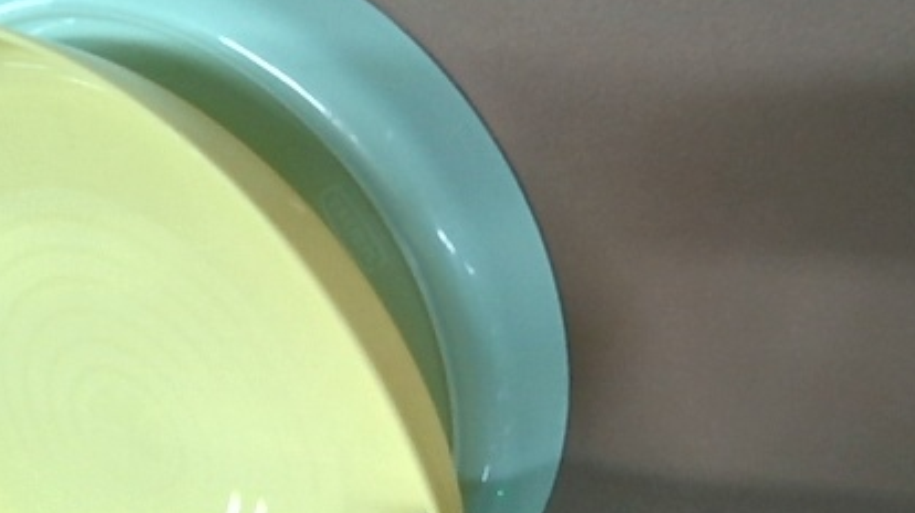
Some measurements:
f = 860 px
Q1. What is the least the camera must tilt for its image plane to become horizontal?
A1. 30°

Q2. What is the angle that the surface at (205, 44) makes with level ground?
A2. 12°

